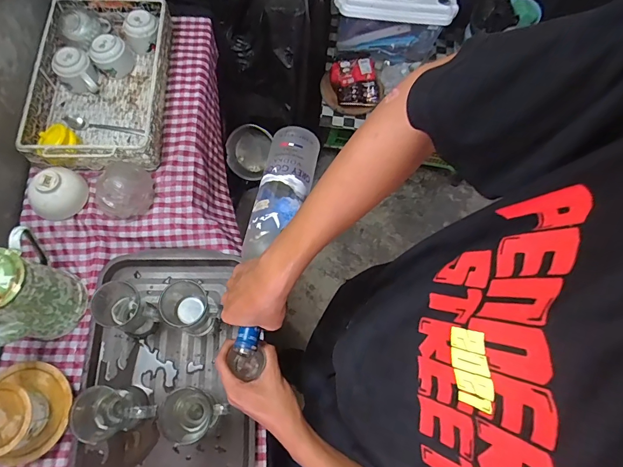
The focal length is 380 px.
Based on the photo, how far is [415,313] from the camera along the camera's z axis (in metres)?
0.339

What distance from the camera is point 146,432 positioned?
639mm

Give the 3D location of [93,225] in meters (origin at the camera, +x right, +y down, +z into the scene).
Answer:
(-0.442, -0.016, 0.728)

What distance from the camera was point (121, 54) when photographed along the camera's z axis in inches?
32.25

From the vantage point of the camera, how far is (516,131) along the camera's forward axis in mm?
278

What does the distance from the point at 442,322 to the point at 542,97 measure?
166mm

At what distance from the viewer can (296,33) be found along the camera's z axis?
1.065 metres

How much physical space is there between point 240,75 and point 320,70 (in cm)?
40.8

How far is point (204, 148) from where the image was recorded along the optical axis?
0.850 m

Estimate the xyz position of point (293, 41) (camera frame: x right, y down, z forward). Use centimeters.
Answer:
(-5.5, -54.7, 108.3)

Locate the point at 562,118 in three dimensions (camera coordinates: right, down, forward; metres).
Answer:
(0.155, -0.072, 0.258)

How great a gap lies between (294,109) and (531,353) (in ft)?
3.926

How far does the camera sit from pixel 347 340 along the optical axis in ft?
1.394

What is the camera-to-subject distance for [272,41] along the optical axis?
1.068 m

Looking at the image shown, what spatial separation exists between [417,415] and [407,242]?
141.2 cm

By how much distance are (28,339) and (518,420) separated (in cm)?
77.9

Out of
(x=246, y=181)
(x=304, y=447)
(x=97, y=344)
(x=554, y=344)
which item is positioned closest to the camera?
(x=554, y=344)

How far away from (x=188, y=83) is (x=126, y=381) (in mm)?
661

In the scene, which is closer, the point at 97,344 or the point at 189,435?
the point at 189,435

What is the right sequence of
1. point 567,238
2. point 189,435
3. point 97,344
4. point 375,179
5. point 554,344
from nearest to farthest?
point 554,344 → point 567,238 → point 375,179 → point 189,435 → point 97,344

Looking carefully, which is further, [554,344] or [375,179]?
[375,179]

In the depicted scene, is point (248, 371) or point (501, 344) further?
point (248, 371)

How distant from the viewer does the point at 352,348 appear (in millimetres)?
412
